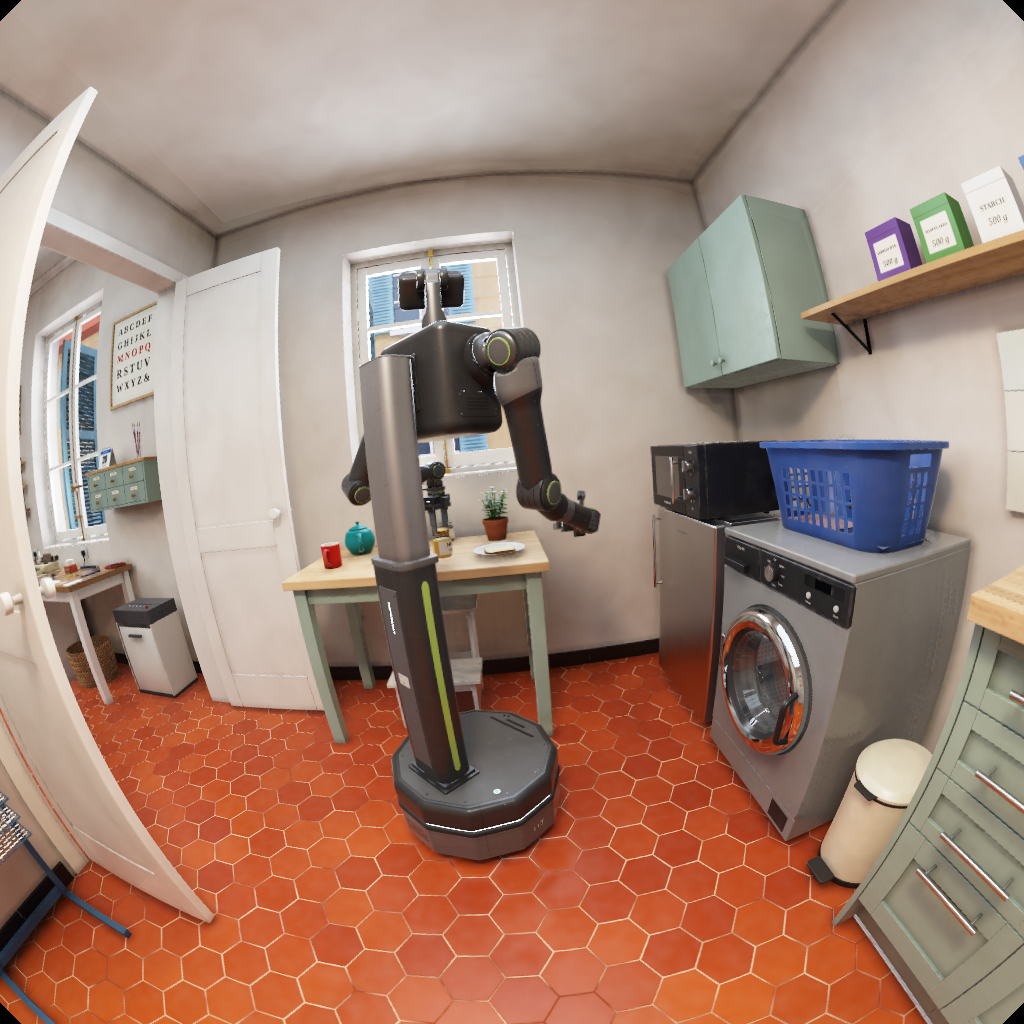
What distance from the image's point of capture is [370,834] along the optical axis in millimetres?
1062

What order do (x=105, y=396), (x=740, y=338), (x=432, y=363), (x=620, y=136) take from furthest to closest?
(x=105, y=396) > (x=620, y=136) > (x=740, y=338) > (x=432, y=363)

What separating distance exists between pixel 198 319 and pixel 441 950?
256.9 centimetres

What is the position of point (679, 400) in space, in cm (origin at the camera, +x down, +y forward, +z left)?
(-56.7, 201.0, -85.1)

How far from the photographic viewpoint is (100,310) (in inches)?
74.18

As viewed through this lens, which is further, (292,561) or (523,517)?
(523,517)

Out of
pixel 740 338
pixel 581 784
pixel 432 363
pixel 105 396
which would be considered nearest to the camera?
pixel 432 363

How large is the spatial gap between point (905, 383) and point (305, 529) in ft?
8.58

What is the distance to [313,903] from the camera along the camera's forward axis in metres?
0.75

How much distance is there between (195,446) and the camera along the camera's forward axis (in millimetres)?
1610

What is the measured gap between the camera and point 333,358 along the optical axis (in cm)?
192.6

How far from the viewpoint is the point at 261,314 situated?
1.55 m

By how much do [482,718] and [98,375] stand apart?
3.23 m

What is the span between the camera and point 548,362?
1.97m

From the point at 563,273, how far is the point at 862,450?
1662 millimetres

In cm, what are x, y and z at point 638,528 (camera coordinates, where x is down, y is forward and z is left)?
(8.3, 209.2, -63.8)

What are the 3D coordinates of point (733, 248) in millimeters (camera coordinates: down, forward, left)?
(-1002, 1259, -842)

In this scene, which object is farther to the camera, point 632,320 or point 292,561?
point 632,320

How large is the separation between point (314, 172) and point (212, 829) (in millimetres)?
2878

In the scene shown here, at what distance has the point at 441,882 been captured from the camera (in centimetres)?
88.0

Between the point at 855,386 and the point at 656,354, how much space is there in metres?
1.04

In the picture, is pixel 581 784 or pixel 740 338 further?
pixel 740 338

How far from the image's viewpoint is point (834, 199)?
3.036 ft
